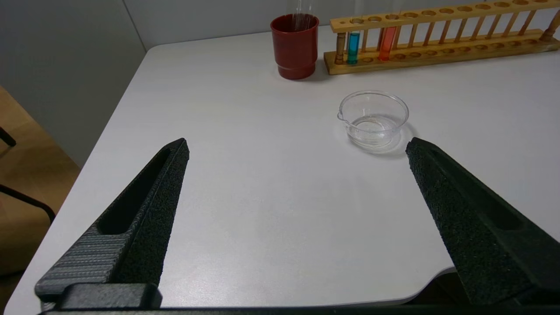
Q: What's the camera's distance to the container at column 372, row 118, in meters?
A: Approx. 0.419 meters
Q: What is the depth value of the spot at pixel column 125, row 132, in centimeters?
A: Approx. 45.8 centimeters
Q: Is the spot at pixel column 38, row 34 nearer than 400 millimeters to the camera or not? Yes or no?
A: No
